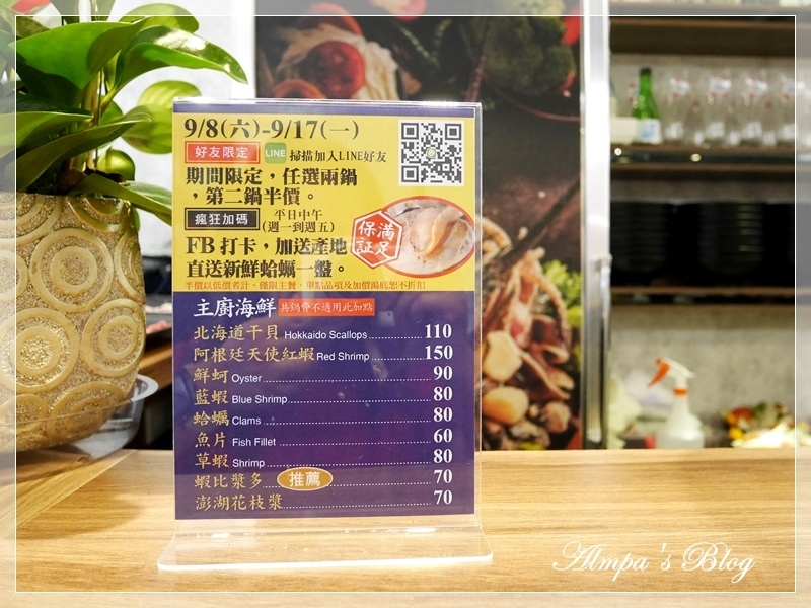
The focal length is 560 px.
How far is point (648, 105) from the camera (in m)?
1.479
